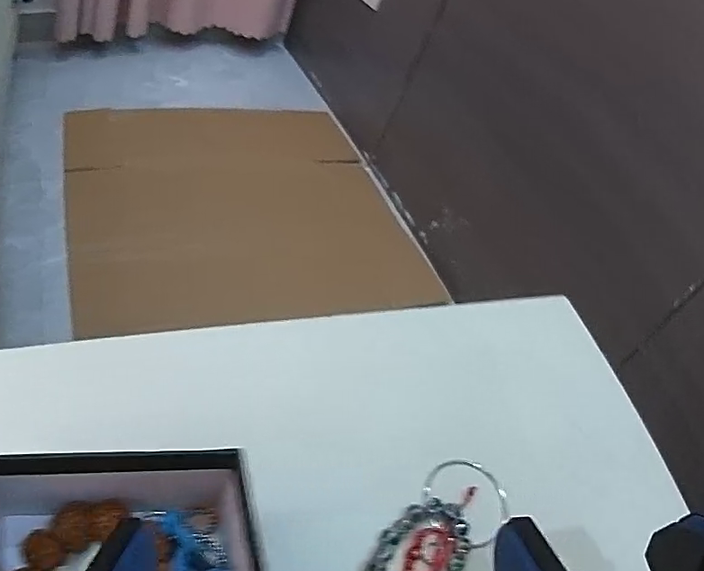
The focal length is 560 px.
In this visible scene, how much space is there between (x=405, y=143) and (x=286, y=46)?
752 millimetres

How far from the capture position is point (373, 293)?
102.5 centimetres

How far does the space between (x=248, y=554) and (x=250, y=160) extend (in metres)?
1.107

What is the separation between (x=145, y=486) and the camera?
0.191 metres

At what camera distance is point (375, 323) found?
0.343 m

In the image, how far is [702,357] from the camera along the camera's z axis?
626 mm

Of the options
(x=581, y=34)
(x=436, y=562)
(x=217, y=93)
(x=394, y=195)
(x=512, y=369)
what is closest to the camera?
(x=436, y=562)

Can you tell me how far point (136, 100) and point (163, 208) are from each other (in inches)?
16.86

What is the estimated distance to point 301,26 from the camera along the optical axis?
1.580m

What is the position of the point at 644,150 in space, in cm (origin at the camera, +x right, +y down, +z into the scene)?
(41.0, -20.4, 69.3)

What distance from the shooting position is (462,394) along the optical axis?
32.7cm

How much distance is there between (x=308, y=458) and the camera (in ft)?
0.870

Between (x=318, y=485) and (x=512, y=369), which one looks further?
(x=512, y=369)

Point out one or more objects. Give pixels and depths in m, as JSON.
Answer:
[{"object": "white rectangular table", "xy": [405, 399], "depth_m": 0.310}]

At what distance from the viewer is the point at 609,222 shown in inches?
29.79

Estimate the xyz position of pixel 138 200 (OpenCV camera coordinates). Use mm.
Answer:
(-405, -174, 1003)

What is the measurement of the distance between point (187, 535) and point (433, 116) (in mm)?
1039

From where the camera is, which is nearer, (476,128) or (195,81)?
(476,128)
